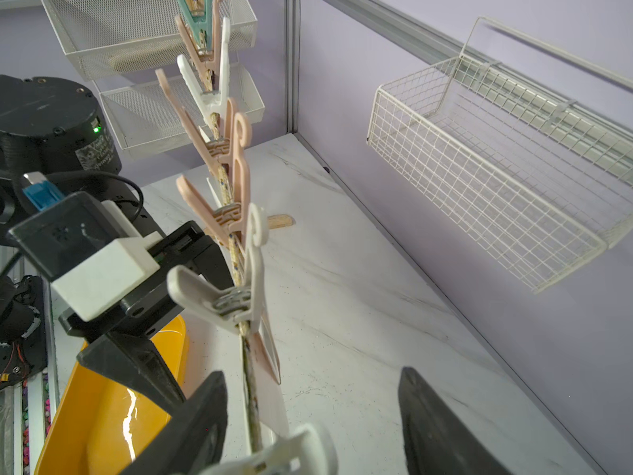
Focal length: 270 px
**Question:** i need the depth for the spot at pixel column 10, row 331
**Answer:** That's 18.2 inches.

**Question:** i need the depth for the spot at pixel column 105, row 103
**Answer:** That's 21.9 inches.

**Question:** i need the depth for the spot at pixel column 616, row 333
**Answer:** That's 14.8 inches.

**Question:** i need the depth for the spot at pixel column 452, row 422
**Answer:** That's 2.8 inches.

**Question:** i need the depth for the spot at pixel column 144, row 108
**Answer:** That's 24.1 inches.

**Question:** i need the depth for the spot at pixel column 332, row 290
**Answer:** That's 23.5 inches.

